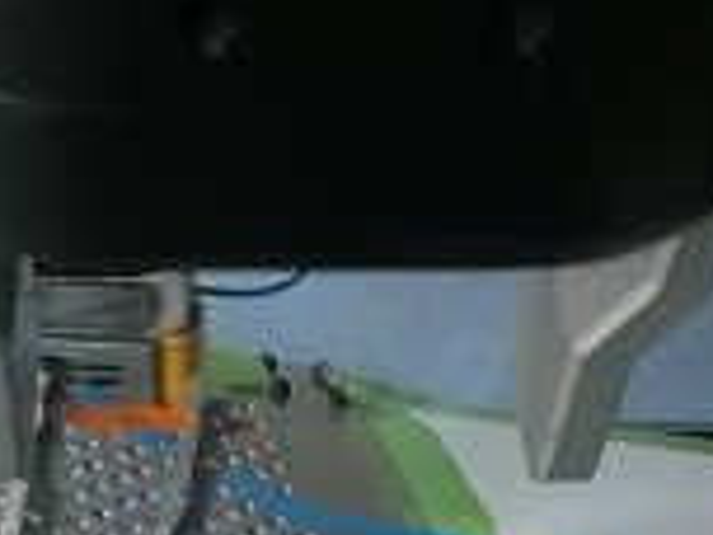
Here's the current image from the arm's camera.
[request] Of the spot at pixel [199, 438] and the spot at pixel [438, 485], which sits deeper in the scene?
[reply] spot at pixel [438, 485]
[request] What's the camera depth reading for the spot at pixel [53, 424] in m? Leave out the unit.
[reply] 0.206
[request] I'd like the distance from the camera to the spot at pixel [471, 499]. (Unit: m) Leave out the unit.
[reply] 0.621
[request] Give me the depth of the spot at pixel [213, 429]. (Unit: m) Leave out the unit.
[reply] 0.215
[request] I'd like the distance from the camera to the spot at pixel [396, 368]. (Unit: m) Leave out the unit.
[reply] 0.782
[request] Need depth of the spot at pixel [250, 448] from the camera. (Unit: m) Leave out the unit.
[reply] 0.611
